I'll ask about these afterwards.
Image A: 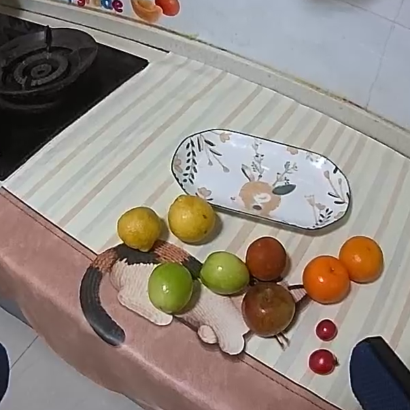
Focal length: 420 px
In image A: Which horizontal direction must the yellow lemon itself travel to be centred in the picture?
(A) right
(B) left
A
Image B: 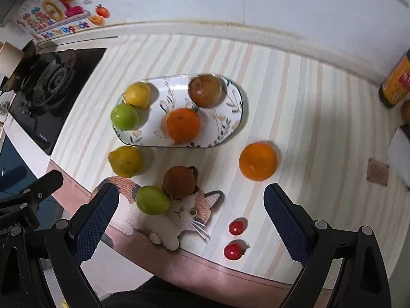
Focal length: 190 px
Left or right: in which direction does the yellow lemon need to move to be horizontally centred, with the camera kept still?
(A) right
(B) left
A
